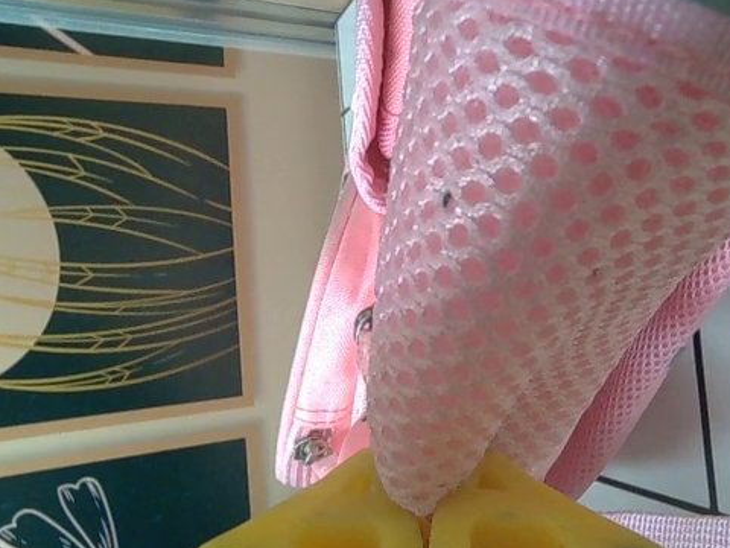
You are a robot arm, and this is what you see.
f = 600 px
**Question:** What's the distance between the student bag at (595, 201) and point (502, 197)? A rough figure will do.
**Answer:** Roughly 9 mm.

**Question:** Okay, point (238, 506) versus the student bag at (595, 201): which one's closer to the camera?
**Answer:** The student bag at (595, 201).

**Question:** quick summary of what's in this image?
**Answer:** A close-up of pink and whitish mesh fabric with pink straps at yellow gripper fingers, with dark framed pictures with line art off to the left and white tiles at the lower right.

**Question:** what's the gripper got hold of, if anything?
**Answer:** It looks to be pinching the end of a piece of pink and whitish mesh fabric.

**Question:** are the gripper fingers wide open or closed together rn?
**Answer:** They're nearly closed, with their tips close together.

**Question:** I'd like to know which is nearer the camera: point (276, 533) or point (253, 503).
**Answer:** Point (276, 533).

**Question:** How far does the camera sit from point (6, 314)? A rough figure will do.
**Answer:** Roughly 568 mm.

